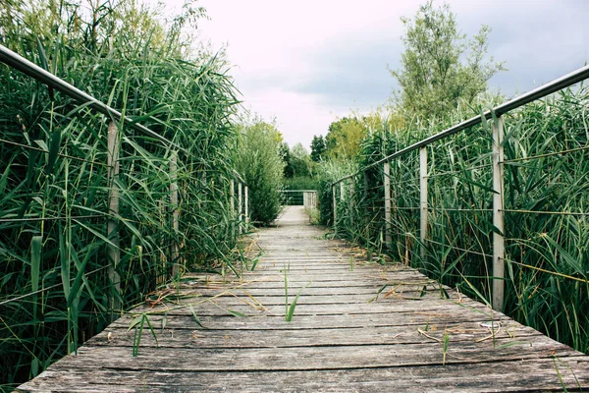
Q1. Tell me the distance from the viewpoint to the grass growing through planks seen at (294, 303). Report lengths in meters.
A1. 1.74

